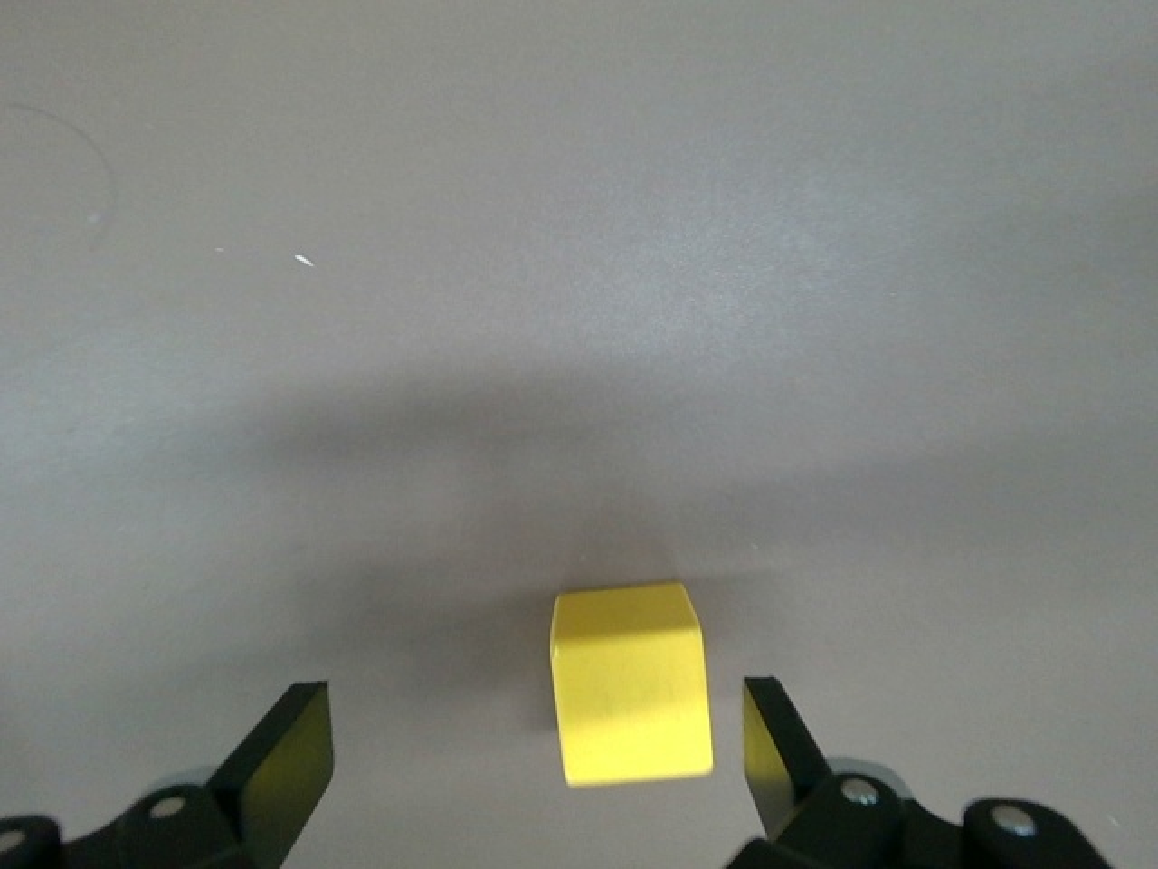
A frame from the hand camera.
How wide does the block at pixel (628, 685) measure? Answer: Looks like 50 mm.
